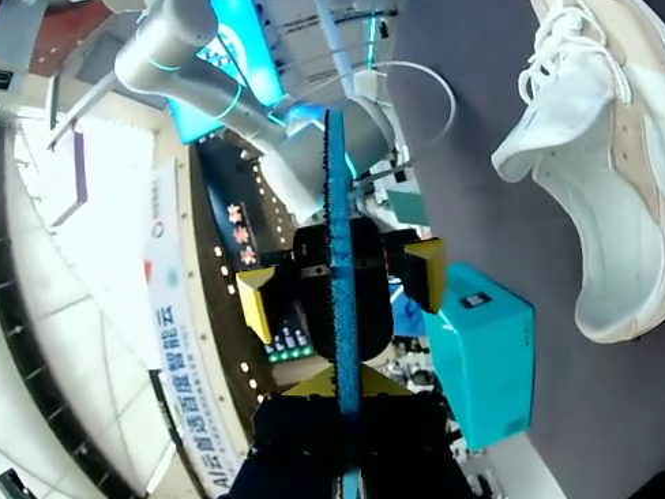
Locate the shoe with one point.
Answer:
[615,153]

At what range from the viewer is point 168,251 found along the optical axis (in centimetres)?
569.1

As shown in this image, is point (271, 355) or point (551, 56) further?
point (271, 355)

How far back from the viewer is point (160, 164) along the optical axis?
5696mm

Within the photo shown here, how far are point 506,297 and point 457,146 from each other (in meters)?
0.32

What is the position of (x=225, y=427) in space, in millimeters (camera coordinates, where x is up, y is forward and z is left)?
(-4074, 5435, 2554)

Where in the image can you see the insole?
(339, 235)

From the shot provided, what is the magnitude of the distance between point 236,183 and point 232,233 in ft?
3.95

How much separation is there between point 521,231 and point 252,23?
1599mm

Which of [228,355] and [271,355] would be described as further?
[271,355]

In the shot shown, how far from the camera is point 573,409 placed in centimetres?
26.4

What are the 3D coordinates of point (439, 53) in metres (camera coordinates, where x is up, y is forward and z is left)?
(0.372, 0.426, -0.194)

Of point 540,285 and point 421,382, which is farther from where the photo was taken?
point 421,382

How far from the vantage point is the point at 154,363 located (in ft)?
18.03

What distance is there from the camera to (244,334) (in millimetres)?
6952

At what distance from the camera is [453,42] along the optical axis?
1.175 ft

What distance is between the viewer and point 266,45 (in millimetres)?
1216

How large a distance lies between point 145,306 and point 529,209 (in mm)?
7252

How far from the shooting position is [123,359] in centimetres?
471.2
